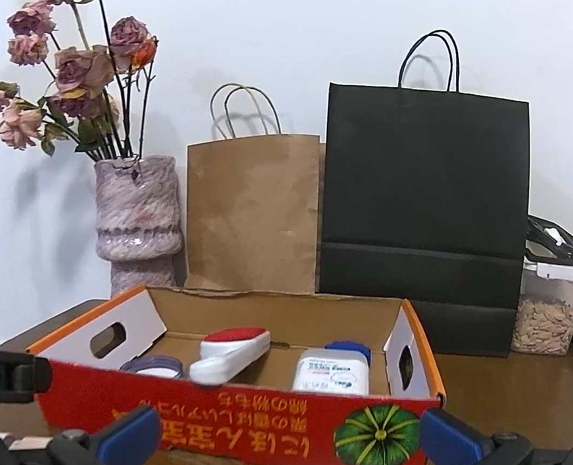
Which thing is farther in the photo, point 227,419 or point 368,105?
point 368,105

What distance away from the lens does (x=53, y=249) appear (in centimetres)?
72.8

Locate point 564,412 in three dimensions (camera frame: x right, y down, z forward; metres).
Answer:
(0.284, 0.166, 0.302)

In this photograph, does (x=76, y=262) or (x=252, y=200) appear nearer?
(x=252, y=200)

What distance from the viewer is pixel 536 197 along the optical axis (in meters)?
0.527

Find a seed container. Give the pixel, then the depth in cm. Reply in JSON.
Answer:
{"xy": [549, 309], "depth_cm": 43.7}

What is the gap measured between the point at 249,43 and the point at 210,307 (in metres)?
0.415

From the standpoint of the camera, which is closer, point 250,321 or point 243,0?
point 250,321

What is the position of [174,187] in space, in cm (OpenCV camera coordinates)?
(-16.6, -7.2, 58.3)

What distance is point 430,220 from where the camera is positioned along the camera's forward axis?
459 mm

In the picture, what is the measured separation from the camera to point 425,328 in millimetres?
466

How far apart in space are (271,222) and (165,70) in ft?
1.112

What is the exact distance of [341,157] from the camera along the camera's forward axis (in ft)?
1.574

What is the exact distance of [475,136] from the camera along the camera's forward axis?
1.438 ft

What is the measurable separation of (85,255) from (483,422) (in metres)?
0.713

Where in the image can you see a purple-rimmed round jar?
[152,365]

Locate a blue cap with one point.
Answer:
[350, 347]

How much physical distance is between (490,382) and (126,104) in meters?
0.566

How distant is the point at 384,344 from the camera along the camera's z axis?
1.492 feet

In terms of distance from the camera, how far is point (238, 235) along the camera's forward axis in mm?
558
